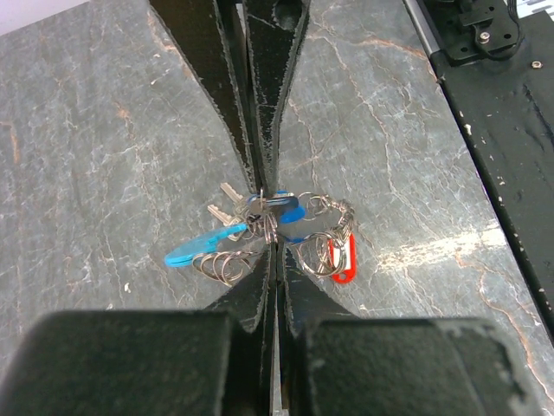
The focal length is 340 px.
- What is the distance between the camera and the spot at x=532, y=16, in cm?
- It's about 33.2 centimeters away.
- distance from the spot at x=213, y=150 to the spot at x=67, y=201, in cm?
- The distance is about 19.4 centimeters.
- Of the spot at x=213, y=150 and the spot at x=435, y=276, which has the smaller depth?
- The spot at x=435, y=276, I think.
